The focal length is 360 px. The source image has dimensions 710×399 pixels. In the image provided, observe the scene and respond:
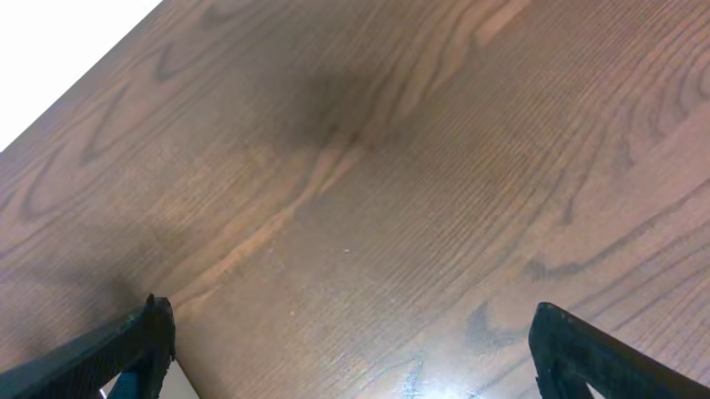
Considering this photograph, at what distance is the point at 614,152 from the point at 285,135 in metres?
0.319

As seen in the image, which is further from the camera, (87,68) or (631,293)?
(87,68)

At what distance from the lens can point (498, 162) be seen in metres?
0.342

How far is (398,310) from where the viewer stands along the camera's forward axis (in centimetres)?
33.5

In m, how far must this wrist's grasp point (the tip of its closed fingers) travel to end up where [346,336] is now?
0.263

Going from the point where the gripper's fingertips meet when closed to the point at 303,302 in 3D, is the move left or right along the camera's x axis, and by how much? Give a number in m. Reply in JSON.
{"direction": "left", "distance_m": 0.047}

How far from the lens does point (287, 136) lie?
1.289 feet

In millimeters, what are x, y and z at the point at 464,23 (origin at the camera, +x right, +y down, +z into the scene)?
(119, -184, 377)

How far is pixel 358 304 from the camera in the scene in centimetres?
34.3

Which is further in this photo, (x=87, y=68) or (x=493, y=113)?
(x=87, y=68)

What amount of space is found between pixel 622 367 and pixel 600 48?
0.382 meters

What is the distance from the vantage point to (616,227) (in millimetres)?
311

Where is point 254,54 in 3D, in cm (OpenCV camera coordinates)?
(-11.5, -16.9, 42.3)

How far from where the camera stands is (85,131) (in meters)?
0.452

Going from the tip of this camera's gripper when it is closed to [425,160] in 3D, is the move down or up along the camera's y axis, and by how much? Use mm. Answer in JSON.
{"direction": "up", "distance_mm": 72}

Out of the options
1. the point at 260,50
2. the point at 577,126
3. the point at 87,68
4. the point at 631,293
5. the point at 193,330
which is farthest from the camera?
the point at 87,68

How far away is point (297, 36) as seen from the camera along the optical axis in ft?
1.366

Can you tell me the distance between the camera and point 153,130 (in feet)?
1.416

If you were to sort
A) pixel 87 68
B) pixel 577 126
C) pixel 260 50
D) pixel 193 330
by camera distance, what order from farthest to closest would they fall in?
pixel 87 68, pixel 260 50, pixel 193 330, pixel 577 126

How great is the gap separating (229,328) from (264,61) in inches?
11.73

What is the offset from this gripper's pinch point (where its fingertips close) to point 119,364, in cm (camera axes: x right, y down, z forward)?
(-4.8, 0.0, -2.1)

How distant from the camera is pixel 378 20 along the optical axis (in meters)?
0.399

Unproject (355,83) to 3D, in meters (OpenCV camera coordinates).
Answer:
(0.004, -0.124, 0.389)

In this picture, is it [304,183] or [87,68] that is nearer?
[304,183]

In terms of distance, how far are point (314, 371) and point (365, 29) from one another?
36.2 centimetres

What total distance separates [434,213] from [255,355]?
0.734 feet

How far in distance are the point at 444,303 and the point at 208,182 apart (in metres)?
0.280
